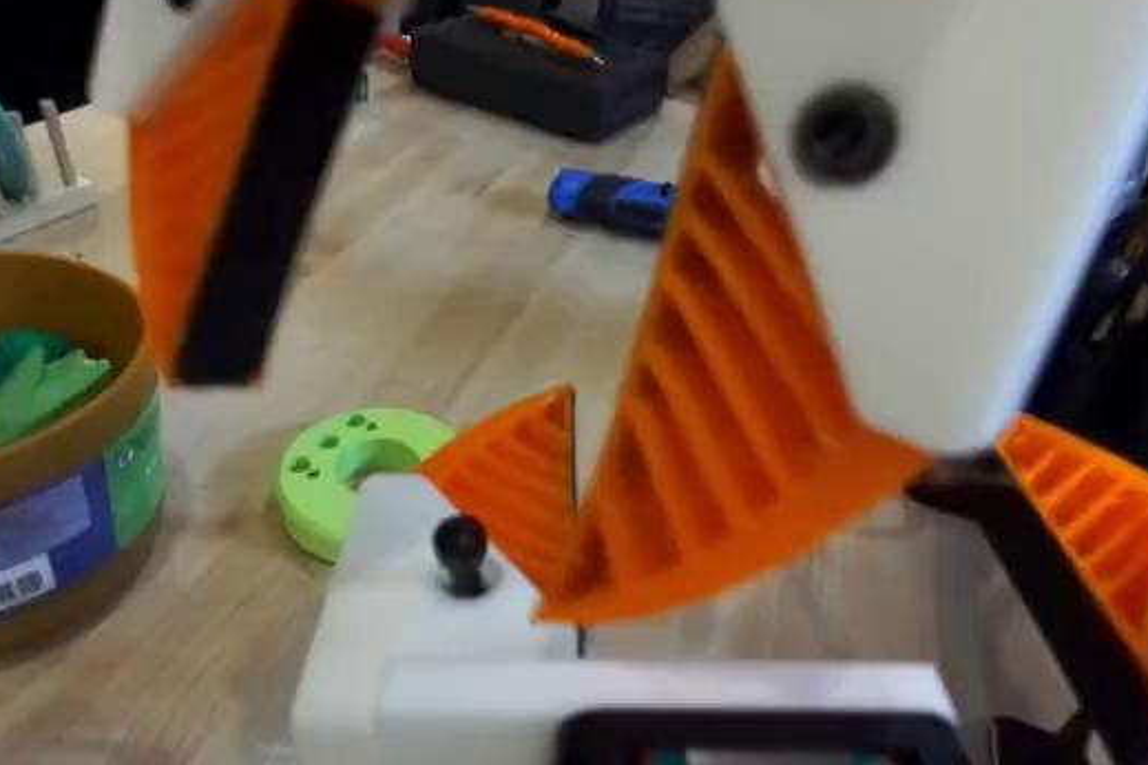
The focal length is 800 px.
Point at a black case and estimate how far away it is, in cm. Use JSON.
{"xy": [478, 67], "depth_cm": 79.8}
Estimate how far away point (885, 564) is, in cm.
38.9
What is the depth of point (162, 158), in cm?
17.1
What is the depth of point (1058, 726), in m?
0.329
